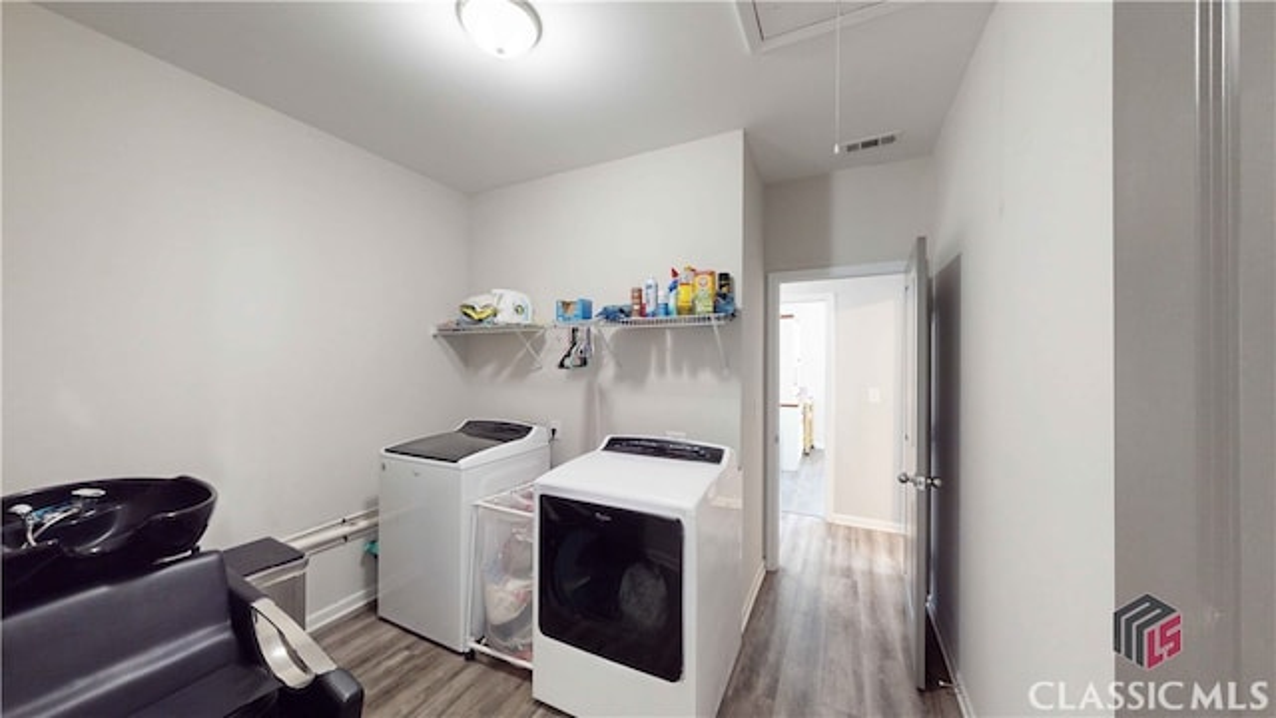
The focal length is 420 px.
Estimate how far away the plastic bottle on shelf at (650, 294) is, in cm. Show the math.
Endpoints: (651, 277), (651, 317)
Physical span ~ 21.0 cm
Span in pixels = 317 - 277 = 40 px
Depth = focal length * physical span / span in pixels = 420 * 21.0 / 40 = 220.5 cm
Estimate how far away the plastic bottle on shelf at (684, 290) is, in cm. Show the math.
Endpoints: (687, 265), (684, 316)
Physical span ~ 25.4 cm
Span in pixels = sqrt((687 - 684)**2 + (316 - 265)**2) = 51 px
Depth = focal length * physical span / span in pixels = 420 * 25.4 / 51 = 209.2 cm
